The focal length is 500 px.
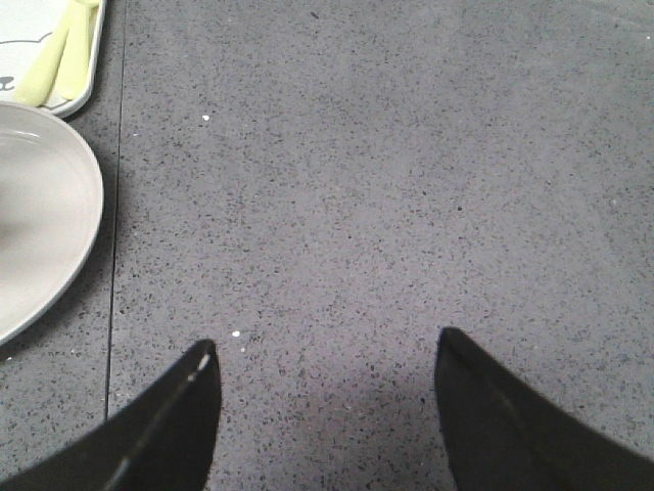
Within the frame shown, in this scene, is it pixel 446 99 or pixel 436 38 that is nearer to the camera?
pixel 446 99

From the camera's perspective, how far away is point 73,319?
0.994 ft

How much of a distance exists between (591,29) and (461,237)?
0.893 ft

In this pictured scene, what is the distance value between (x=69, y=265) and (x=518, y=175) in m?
0.31

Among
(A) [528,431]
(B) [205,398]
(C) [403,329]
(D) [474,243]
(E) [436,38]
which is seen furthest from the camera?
(E) [436,38]

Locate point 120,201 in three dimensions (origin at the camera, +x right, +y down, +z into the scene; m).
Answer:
(-0.140, -0.023, 0.348)

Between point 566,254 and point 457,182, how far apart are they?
0.09 meters

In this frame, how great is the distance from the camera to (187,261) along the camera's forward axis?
0.33m

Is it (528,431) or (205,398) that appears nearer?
(528,431)

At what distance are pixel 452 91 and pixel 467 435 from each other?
0.37 meters

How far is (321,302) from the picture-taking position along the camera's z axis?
0.32 m

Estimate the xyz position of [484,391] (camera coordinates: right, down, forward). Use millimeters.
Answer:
(27, 27, 85)

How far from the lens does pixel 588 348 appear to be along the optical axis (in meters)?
0.31

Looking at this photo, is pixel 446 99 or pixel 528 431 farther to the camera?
pixel 446 99

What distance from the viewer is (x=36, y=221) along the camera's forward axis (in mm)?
334

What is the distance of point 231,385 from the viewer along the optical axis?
287 mm

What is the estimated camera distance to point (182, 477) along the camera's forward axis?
3.35 inches

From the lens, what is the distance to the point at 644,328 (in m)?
0.32

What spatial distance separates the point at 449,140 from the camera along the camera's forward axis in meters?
0.39

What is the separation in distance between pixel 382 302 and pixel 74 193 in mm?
216

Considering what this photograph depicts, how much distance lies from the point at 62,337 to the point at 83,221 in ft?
0.24

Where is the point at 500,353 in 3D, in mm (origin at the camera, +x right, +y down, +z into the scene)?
(106, 72, 304)

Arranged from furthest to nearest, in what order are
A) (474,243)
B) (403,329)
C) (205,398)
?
(474,243)
(403,329)
(205,398)
